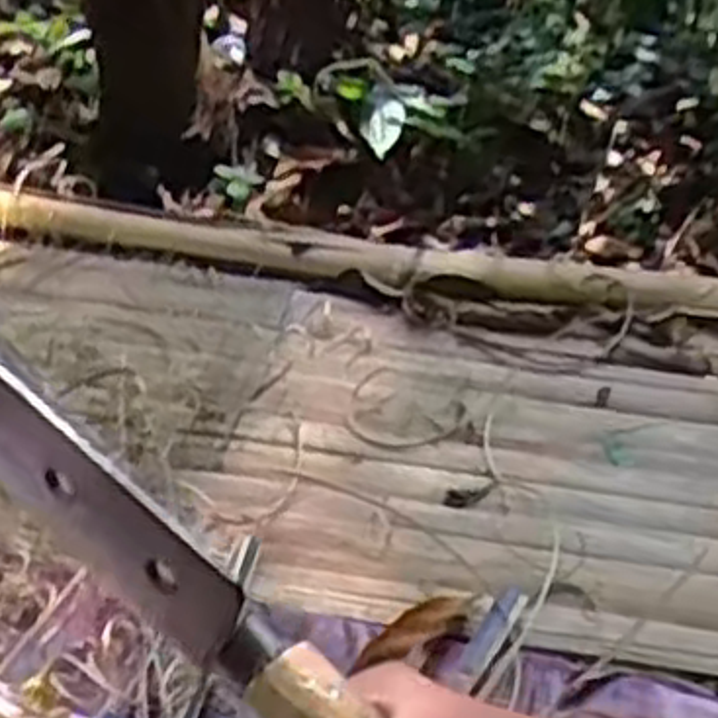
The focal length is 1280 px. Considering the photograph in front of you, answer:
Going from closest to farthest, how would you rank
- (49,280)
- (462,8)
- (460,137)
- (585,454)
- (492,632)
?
(492,632)
(585,454)
(49,280)
(460,137)
(462,8)

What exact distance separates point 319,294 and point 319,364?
75 mm

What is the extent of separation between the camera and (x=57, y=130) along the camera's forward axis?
1910 mm

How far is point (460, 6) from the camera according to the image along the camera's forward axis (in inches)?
81.05

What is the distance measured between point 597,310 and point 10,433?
0.55 meters

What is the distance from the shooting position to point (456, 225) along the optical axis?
1808 millimetres

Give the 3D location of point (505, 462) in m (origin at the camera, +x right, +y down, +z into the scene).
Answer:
(0.098, 0.069, 0.848)

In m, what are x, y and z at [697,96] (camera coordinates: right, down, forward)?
(0.523, -0.405, 1.968)

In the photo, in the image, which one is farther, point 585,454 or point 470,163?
point 470,163

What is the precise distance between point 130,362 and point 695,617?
427mm

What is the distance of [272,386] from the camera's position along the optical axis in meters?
0.91

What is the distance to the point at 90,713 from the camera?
0.71 metres

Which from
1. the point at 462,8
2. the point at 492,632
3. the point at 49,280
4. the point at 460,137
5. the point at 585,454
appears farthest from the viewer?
the point at 462,8

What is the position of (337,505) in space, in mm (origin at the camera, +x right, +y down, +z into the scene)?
(-14, 94, 824)

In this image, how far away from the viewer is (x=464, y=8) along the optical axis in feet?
6.76

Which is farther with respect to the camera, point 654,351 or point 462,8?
point 462,8

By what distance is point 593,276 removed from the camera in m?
0.96

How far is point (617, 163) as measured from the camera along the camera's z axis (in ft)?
6.56

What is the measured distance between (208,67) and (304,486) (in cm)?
116.4

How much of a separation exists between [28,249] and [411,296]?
1.006 feet

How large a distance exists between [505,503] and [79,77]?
127.7 cm

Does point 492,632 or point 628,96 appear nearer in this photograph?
point 492,632

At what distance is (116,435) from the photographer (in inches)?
34.20
